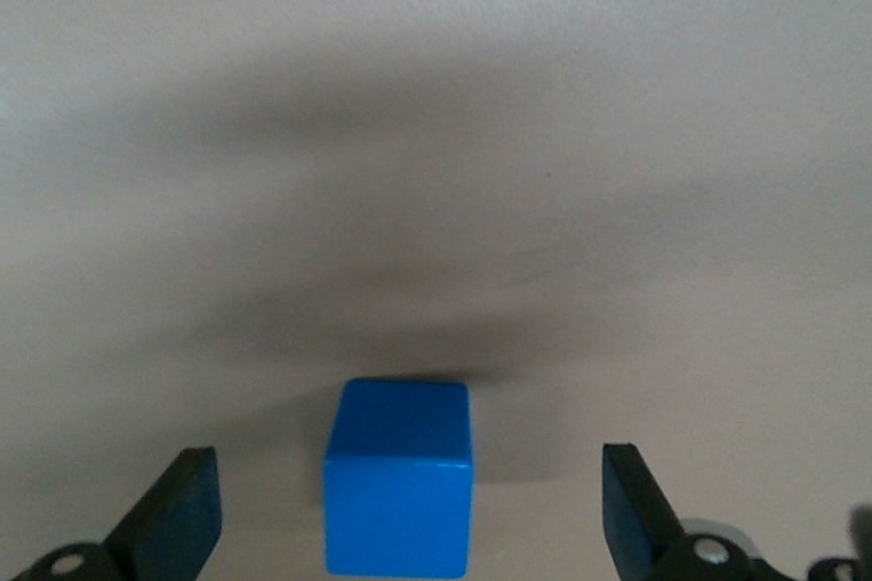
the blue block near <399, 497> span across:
50 millimetres
